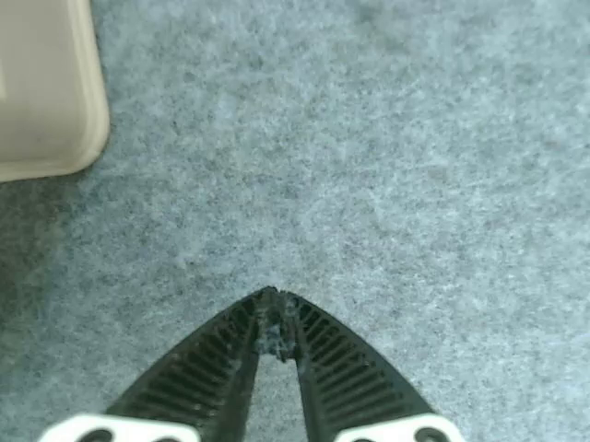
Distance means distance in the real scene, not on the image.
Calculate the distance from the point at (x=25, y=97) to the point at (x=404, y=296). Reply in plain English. Best guess: 12.4 centimetres.
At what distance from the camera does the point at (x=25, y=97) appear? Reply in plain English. Somewhere near 10.7 centimetres.
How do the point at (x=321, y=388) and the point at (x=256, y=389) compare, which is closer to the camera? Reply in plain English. It looks like the point at (x=321, y=388) is nearer.
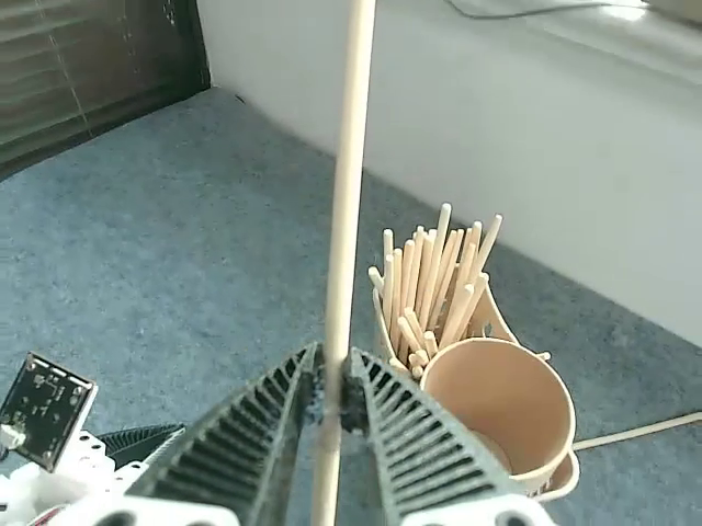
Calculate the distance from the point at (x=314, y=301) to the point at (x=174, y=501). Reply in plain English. Best guess: 42.3 centimetres.
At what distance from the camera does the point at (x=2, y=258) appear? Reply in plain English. Somewhere near 52.1 centimetres.
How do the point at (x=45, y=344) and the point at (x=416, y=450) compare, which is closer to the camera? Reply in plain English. It looks like the point at (x=416, y=450) is nearer.
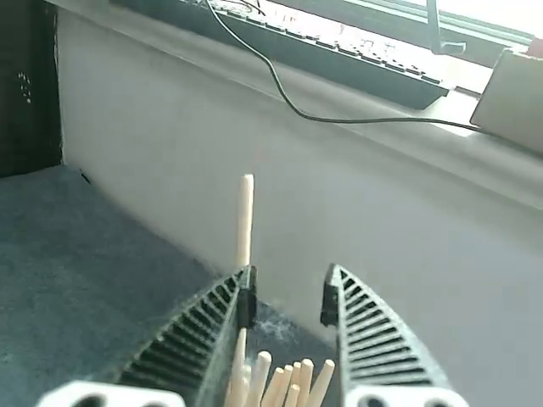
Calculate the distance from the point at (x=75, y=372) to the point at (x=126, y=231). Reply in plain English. Best guess: 21.9 centimetres.
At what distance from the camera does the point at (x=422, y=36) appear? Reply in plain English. Somewhere near 63.1 centimetres.
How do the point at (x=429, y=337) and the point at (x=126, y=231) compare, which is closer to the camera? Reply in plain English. It looks like the point at (x=429, y=337) is nearer.
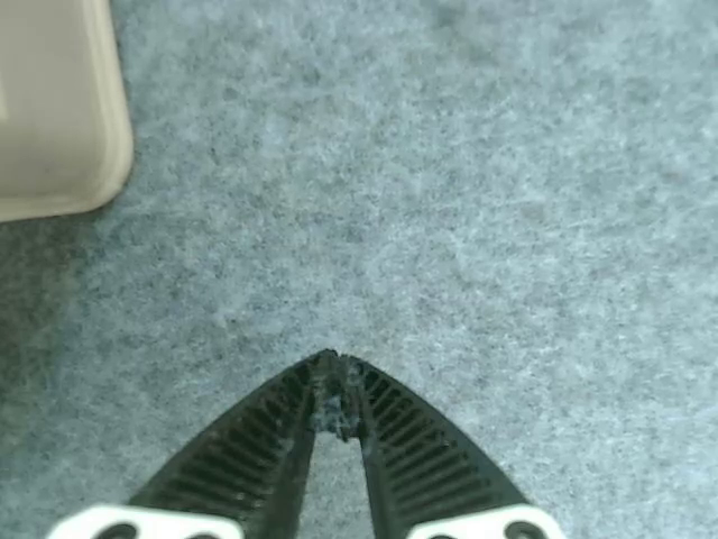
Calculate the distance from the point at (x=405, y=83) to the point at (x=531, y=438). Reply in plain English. Best guess: 10.3 centimetres.
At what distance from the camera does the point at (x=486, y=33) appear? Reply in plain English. Somewhere near 13.0 centimetres.
